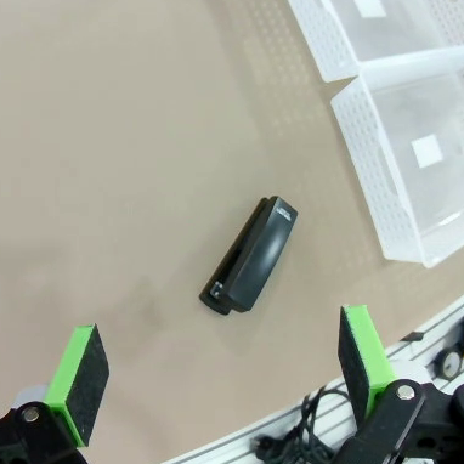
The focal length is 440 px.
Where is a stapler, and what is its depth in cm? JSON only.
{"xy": [249, 255], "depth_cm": 37.8}
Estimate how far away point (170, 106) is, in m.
0.43
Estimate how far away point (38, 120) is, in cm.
39.2
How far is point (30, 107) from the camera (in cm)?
39.2
